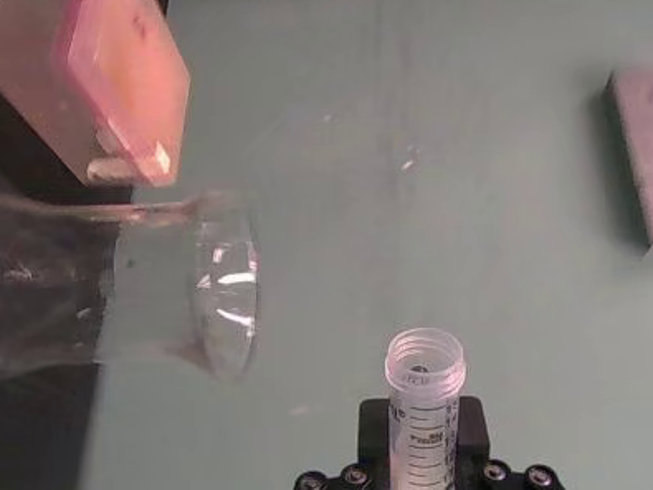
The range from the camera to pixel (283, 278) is 0.828 meters.
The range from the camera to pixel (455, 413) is 0.149 meters.
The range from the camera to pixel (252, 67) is 0.968 meters.
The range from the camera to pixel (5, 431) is 0.329 meters.
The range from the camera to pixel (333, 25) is 0.981 meters.
